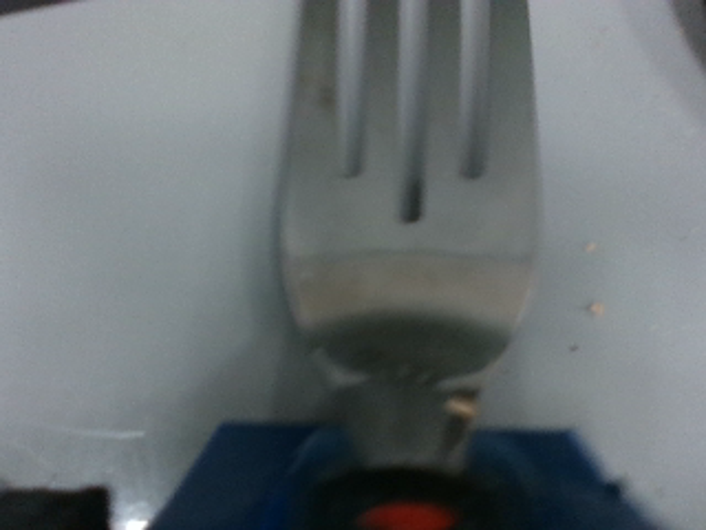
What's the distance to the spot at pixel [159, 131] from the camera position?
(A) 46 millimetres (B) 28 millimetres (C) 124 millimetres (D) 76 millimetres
C
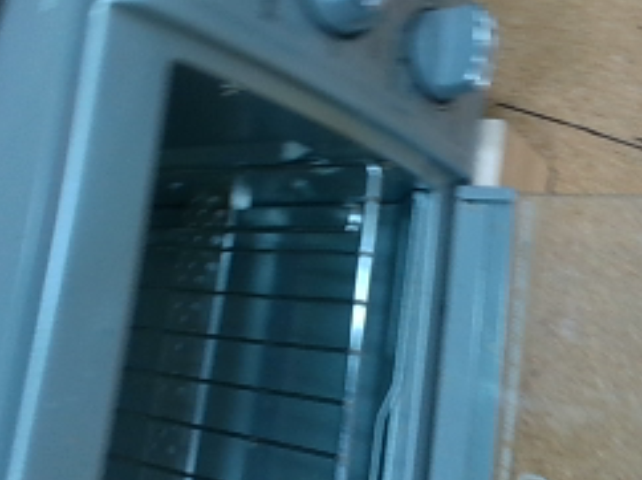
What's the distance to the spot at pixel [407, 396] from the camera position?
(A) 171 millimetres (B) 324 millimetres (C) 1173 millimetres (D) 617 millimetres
B
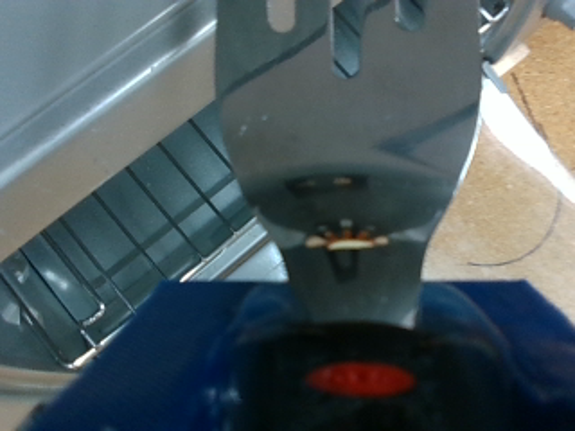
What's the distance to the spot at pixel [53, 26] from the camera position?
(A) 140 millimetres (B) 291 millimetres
A
